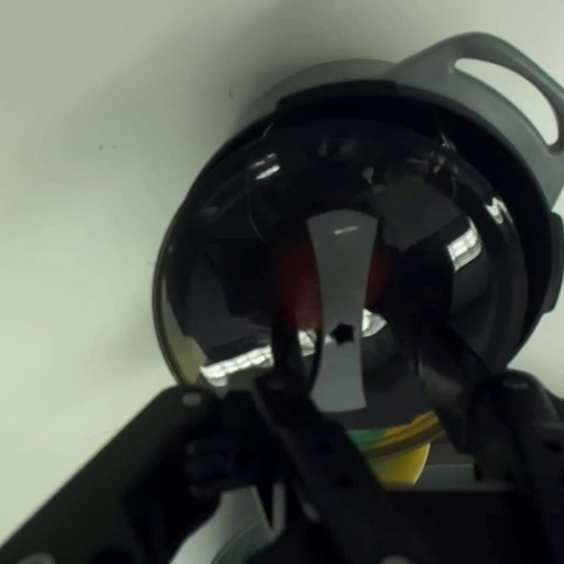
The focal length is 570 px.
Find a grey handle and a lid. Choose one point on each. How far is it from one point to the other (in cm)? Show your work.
Grey handle: at (427, 71), depth ≈ 15.1 cm
Lid: at (344, 212), depth ≈ 15.0 cm
Gap across the image ≈ 4.3 cm
Depth gap = 15.1 - 15.0 = 0.1 cm
Total distance = √(gap across the image² + depth gap²) = √(4.3² + 0.1²) = 4.3 cm
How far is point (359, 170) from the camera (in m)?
0.15
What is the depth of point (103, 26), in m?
0.22
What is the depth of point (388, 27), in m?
0.22
